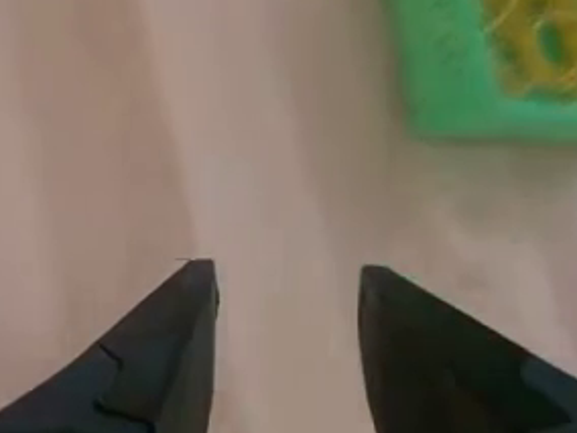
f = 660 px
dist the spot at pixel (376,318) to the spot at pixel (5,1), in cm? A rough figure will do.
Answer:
17 centimeters
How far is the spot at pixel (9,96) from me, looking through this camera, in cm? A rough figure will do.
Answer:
20 centimeters
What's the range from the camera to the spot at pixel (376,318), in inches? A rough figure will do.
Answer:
4 inches
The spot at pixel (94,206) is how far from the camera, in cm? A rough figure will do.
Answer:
20 centimeters
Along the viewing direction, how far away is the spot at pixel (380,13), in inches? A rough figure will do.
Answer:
11 inches
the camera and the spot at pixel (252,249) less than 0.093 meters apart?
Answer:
no
